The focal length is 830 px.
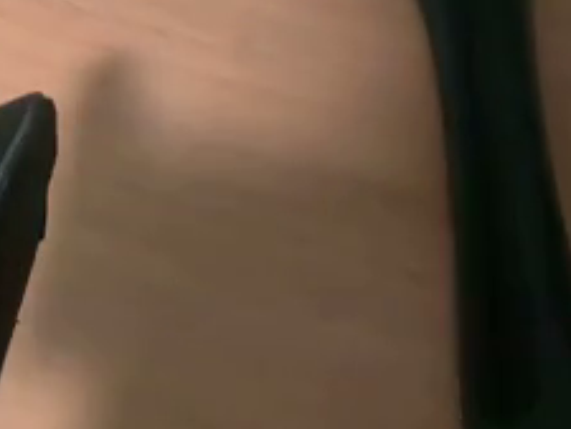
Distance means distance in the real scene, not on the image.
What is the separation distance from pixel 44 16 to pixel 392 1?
6.9 centimetres

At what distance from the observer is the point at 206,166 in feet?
0.512

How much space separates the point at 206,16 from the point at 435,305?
0.071 meters

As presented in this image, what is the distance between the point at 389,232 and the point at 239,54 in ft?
0.147

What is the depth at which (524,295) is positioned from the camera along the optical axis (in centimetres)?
13.4

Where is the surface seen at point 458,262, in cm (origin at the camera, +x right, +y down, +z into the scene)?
(2.9, 0.8, 14.0)

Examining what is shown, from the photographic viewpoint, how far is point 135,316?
0.150 meters

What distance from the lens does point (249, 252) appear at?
0.495ft

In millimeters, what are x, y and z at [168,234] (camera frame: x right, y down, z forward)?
(-21, 3, 153)

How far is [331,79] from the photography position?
0.513ft

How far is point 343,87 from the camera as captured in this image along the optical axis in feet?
0.512

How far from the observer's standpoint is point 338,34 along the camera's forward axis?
15.7 centimetres

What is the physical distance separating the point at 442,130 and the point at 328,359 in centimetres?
4.4

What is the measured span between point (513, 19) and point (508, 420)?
66 millimetres

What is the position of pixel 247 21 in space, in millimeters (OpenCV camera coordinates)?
(-7, -38, 159)

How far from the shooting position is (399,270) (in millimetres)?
147

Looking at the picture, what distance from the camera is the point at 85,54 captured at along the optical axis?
0.531 feet
